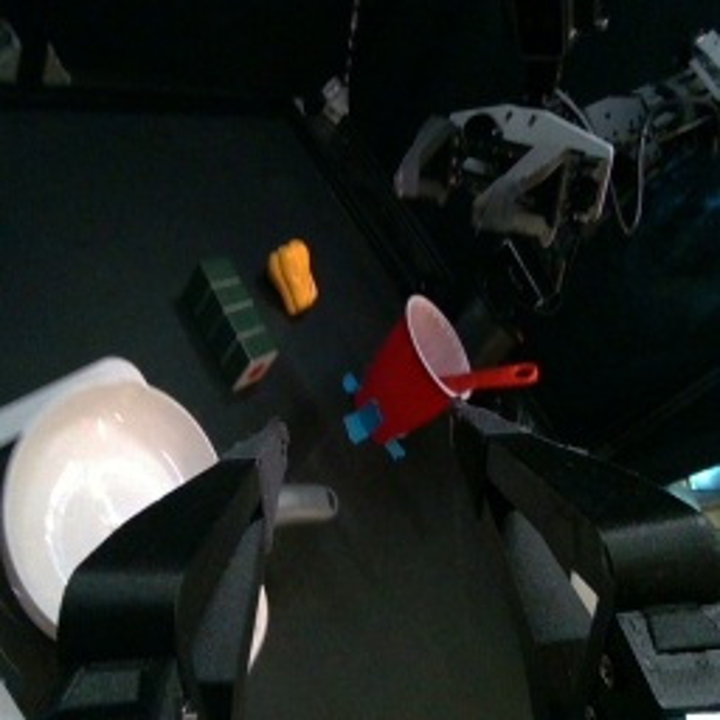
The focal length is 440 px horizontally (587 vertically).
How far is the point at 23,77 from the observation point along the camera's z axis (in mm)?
401

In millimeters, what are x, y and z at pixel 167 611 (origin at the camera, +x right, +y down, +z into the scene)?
(-30, 29, 69)

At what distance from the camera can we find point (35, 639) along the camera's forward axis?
238 mm

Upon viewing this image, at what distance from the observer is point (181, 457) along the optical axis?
0.31 meters

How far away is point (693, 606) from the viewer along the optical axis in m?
0.07

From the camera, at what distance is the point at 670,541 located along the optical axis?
72 mm

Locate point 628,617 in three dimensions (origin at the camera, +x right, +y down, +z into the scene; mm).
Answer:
(43, 31, 70)

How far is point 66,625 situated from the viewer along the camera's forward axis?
0.07 meters

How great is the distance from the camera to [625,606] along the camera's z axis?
0.07 m

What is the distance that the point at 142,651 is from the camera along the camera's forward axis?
68 millimetres

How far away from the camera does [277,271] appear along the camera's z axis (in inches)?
20.29
